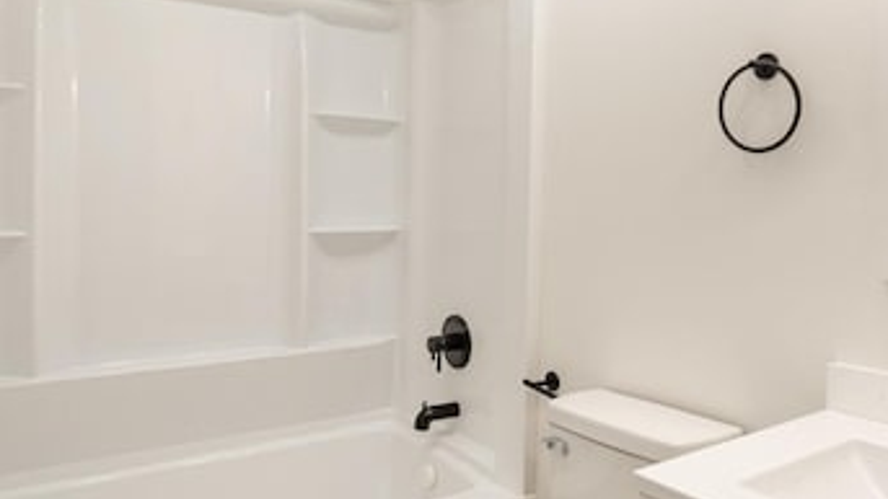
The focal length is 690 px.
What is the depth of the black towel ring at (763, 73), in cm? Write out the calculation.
Opposite edges: (760, 52), (760, 154)
Physical size ≈ 19.7 cm
Size in the image = 154 - 52 = 102 px
Depth = focal length * physical size / size in the image = 690 * 19.7 / 102 = 133.3 cm
